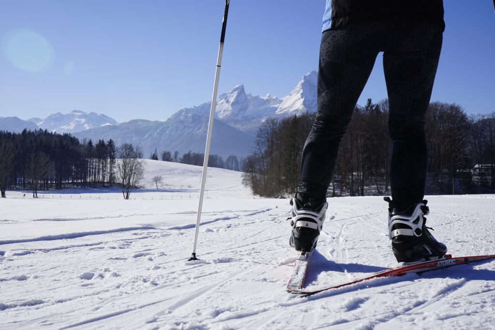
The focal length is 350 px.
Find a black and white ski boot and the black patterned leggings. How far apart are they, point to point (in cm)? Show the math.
Black and white ski boot: at (412, 233), depth: about 121.1 cm
Black patterned leggings: at (401, 92), depth: about 131.4 cm
Gap across the image: about 51.2 cm
Depth gap = 131.4 - 121.1 = 10.3 cm
Distance = sqrt(gap across the image^2 + depth gap^2) = sqrt(51.2^2 + 10.3^2) = 52.2 cm
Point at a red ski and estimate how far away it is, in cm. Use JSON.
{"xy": [299, 272], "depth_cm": 112.9}
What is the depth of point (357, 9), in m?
1.271
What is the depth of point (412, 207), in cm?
124.3
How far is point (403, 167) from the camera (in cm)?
129.5
